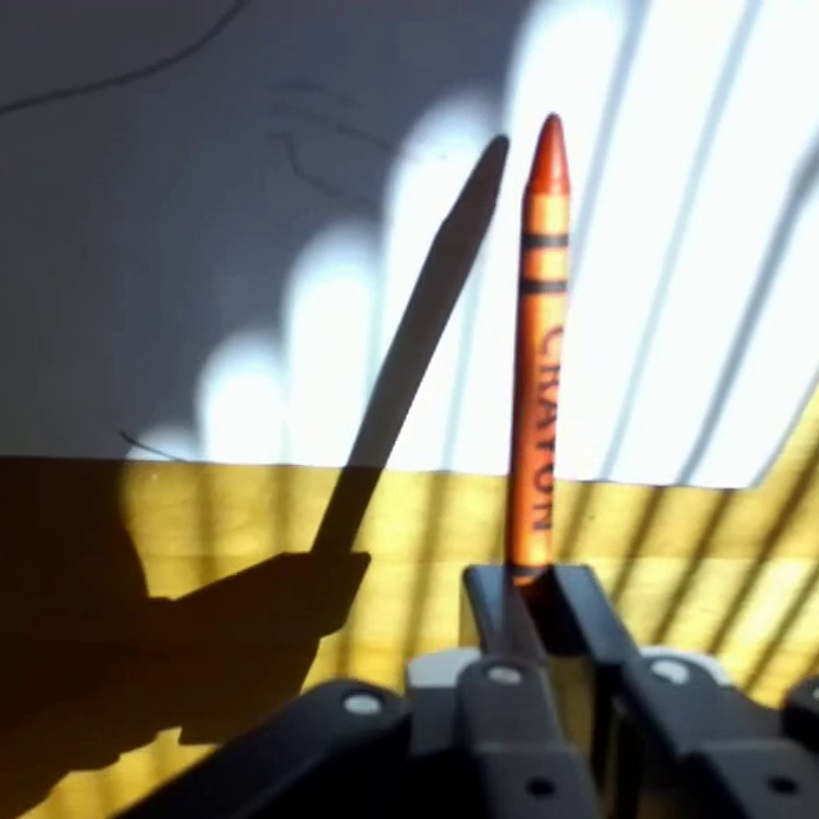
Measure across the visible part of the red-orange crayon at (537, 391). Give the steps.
Real span ≈ 7.0 cm
Edges: (527, 582), (552, 113)
Span in the image = √((552 - 527)² + (582 - 113)²) = 470 px
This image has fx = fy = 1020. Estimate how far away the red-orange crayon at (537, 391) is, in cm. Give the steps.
Distance from the camera = focal length × real span / span in the image = 1020 × 7.0 / 470 = 15.2 cm
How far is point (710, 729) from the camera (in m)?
0.113
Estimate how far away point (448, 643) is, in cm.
24.0
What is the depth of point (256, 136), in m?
0.149
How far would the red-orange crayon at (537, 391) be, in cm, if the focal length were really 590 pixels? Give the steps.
Distance from the camera = focal length × real span / span in the image = 590 × 7.0 / 470 = 8.8 cm
